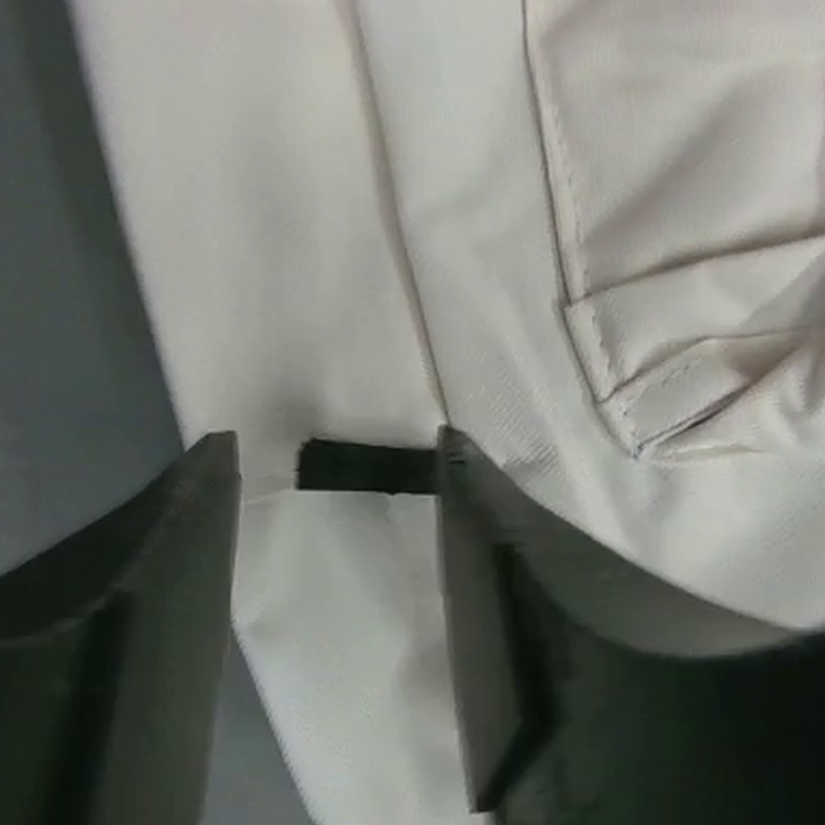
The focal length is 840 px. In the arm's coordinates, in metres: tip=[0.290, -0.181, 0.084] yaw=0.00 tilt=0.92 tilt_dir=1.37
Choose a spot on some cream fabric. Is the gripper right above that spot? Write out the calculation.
Cream fabric: at (578, 143)
Going straight down, the gripper lands at: (301, 438)
Gap right in the picture ≈ 0.050 m
Gap up in the picture ≈ 0.058 m
Picture right, in the arm's axes = (cos(yaw), sin(yaw)) = (cos(0.00), sin(0.00)) = (1.000, 0.000)
Picture up, in the arm's axes = (-sin(yaw), cos(yaw)) = (0.000, 1.000)
Move = gap right × picture right + gap up × picture up = 0.050 × (1.000, 0.000) + 0.058 × (0.000, 1.000) = (0.050, 0.058) m
Target = tip + move = (0.290, -0.181) + (0.050, 0.058) = (0.340, -0.123) m
Length of the move = √(0.050² + 0.058²) = 0.077 m
Lined up (within 0.02 m)? 0.077 ≥ 0.02, so no
